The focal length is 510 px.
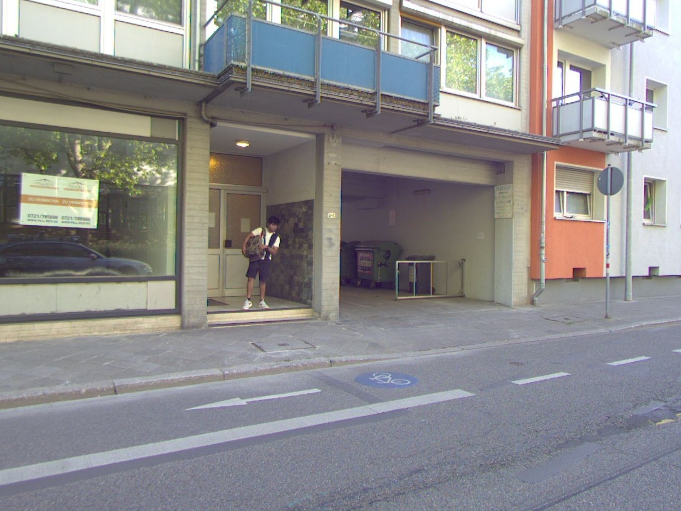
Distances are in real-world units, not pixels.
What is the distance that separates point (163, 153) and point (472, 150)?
22.1 ft

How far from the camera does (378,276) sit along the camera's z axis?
15.4m

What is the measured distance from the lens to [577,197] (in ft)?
47.2

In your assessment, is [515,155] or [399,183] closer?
[515,155]

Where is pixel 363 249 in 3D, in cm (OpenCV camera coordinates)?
(68, -17, 1563)

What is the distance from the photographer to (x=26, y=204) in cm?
698

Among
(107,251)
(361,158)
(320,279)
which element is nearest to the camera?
(320,279)

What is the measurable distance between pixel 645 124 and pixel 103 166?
13172 millimetres

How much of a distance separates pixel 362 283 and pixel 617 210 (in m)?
7.47

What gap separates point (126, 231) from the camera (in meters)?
12.1

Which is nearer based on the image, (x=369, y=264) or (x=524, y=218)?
(x=524, y=218)

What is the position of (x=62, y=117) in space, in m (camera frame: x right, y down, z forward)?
(-4.05, -1.92, 7.15)

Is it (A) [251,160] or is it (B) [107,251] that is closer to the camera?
(A) [251,160]

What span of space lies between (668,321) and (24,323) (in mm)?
11958

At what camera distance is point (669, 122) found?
51.8 feet

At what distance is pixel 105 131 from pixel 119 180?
6.02 metres

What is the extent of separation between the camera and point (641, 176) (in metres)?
15.5

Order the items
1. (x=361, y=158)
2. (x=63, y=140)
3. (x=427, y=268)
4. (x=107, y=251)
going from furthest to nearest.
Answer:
1. (x=107, y=251)
2. (x=427, y=268)
3. (x=361, y=158)
4. (x=63, y=140)

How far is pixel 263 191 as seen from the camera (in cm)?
1146

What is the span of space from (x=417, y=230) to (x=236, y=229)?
6.18 m

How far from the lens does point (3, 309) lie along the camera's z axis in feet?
22.5

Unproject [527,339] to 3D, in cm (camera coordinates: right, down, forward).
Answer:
(310, 134, 859)

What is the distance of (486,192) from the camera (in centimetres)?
1304
